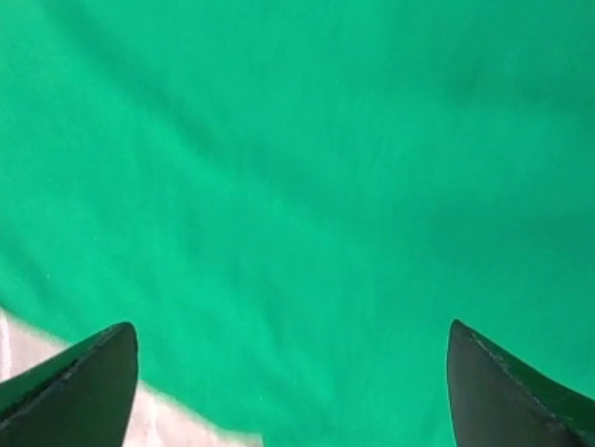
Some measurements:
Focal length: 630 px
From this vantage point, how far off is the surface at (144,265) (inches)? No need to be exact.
~12 in
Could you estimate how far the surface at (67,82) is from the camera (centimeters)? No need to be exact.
~28 cm
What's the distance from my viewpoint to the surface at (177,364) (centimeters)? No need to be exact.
~31 cm
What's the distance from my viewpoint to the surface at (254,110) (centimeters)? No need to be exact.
~25 cm
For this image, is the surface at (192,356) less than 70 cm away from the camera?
yes
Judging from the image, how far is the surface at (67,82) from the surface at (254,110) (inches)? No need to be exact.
~4 in
